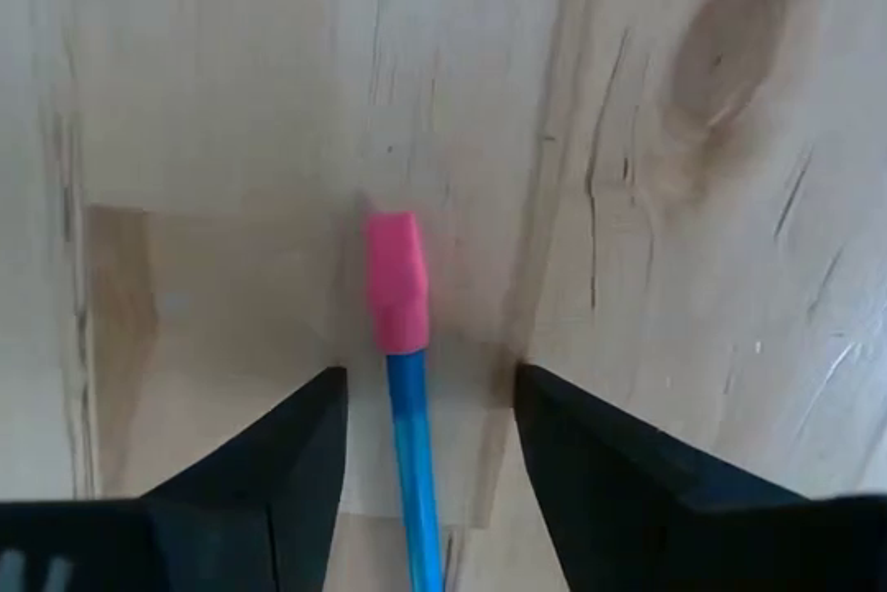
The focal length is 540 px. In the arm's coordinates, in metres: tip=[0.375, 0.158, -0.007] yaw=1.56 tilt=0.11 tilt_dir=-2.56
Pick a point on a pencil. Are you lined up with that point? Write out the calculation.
Pencil: pixel (406, 395)
Spot straight below the gripper: (441, 389)
Offset right in the picture ≈ -0.007 m
Offset up in the picture ≈ 0.001 m
Picture right, in the arm's axes = (cos(yaw), sin(yaw)) = (cos(1.56), sin(1.56)) = (0.011, 1.000)
Picture up, in the arm's axes = (-sin(yaw), cos(yaw)) = (-1.000, 0.011)
Move = offset right * picture right + offset up * picture up = -0.007 * (0.011, 1.000) + 0.001 * (-1.000, 0.011) = (-0.001, -0.007) m
Target = tip + move = (0.375, 0.158) + (-0.001, -0.007) = (0.374, 0.151) m
Distance to move = sqrt((-0.001)^2 + (-0.007)^2) = 0.007 m
Lined up (within 0.02 m)? 0.007 < 0.02, so yes
